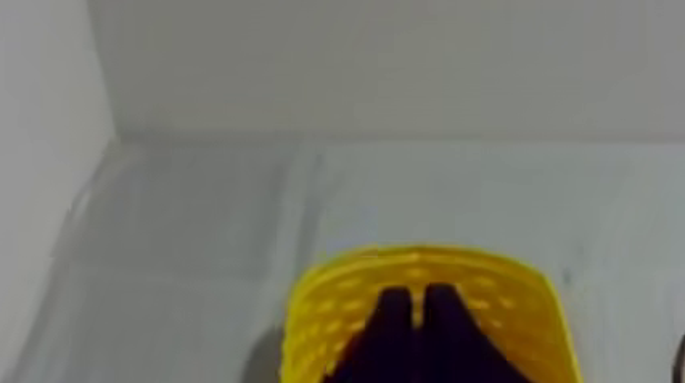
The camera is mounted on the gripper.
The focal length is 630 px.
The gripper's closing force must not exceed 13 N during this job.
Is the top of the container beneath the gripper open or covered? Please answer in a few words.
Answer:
It is open.
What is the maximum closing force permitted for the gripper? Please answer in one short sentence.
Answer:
The maximum permitted closing force is 13 N.
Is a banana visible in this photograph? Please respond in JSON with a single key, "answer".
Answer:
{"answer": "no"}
How far would I have to move to get from the surface at (87, 211) to the surface at (16, 126) in a straight line? Tell me briefly.
Answer:
Approximately 0.168 m.
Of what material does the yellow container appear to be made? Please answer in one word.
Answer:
Plastic
Which has the lower depth value, the surface at (380, 32) or the basket seen at (346, 312)? Answer in a sentence.
Answer:
It's the basket seen at (346, 312).
How much distance separates the camera from the surface at (640, 332)? Tell me briefly.
Answer:
Roughly 0.510 m.
depth from camera for the surface at (656, 285)
Answer in a sentence.
Answer:
It's about 0.552 m away.
